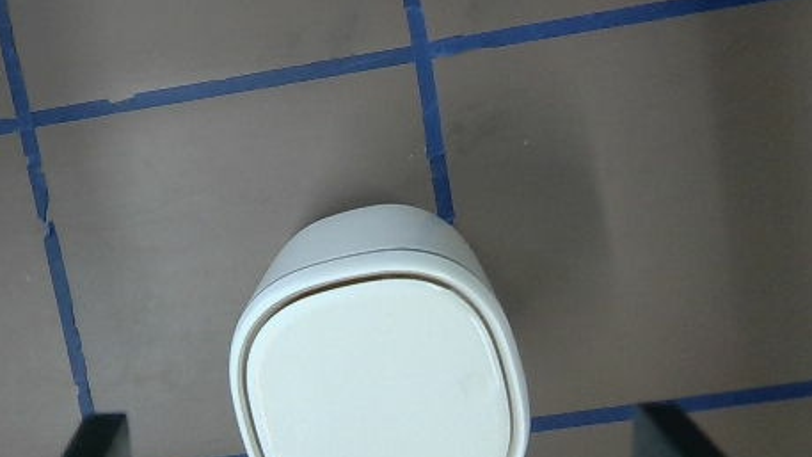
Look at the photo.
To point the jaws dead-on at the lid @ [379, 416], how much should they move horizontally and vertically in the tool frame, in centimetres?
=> Move 1.6cm to the right and 8.8cm down.
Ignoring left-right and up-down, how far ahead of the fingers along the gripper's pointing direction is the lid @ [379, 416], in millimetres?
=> I'd say 197mm.
